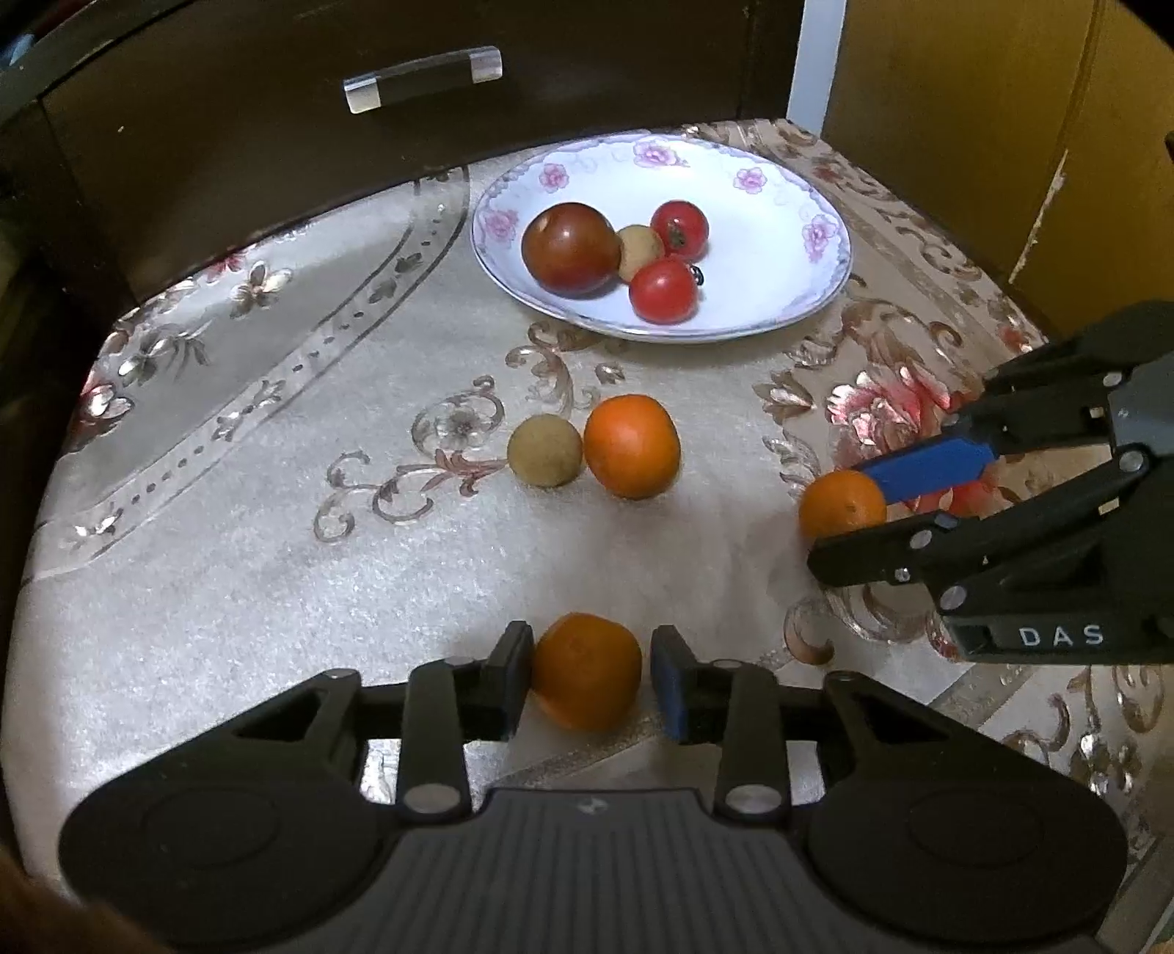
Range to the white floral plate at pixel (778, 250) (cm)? 24.4
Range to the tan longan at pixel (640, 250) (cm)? 21.7
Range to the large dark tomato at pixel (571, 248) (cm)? 20.5
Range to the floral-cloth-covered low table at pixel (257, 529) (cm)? 18.4
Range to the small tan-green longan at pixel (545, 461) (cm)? 18.2
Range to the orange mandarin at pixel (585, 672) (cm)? 13.6
